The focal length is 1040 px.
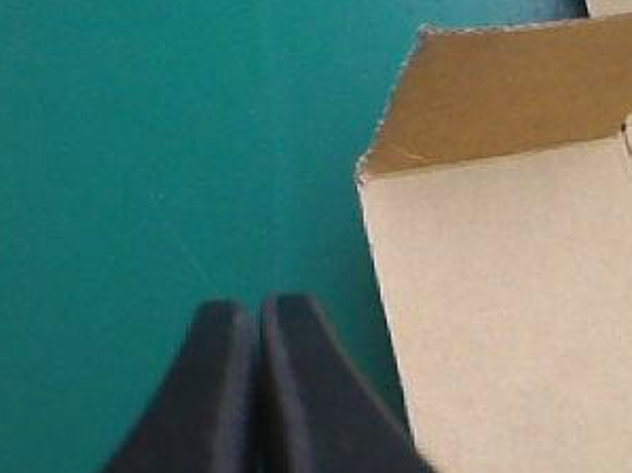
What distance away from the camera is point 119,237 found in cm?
42.5

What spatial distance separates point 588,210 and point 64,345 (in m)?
0.21

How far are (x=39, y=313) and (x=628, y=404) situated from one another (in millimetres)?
226

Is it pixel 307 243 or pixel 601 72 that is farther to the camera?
pixel 307 243

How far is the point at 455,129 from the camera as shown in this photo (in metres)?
0.34

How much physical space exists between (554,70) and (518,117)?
3.1 centimetres

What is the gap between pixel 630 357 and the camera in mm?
358

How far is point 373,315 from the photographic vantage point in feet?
1.28

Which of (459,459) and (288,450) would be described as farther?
(459,459)

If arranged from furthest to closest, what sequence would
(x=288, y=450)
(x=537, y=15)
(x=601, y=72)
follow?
1. (x=537, y=15)
2. (x=601, y=72)
3. (x=288, y=450)

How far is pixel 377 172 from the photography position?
0.36m

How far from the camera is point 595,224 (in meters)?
0.36

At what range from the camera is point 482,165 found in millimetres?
364

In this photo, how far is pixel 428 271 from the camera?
0.36 metres

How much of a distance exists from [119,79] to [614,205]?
0.673ft

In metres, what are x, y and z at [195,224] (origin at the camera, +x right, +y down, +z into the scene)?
(-0.048, -0.004, 0.416)

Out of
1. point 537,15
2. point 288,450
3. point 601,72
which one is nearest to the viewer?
point 288,450

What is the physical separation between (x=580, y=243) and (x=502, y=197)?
0.03 metres

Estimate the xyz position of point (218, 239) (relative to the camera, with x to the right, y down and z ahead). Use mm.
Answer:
(-38, 1, 413)

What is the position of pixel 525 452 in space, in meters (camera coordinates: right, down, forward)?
(0.066, 0.068, 0.352)

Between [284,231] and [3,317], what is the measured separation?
0.414 ft

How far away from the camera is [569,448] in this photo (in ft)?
1.16
